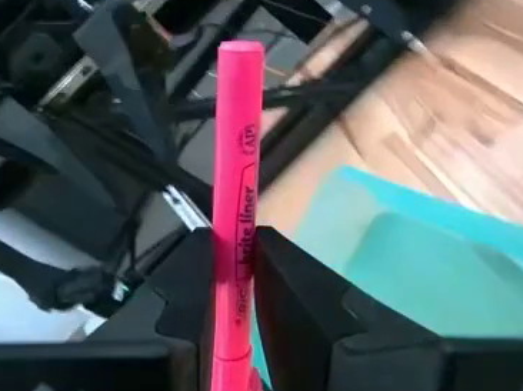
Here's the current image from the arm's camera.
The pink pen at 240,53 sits 44 mm from the gripper's fingertips.
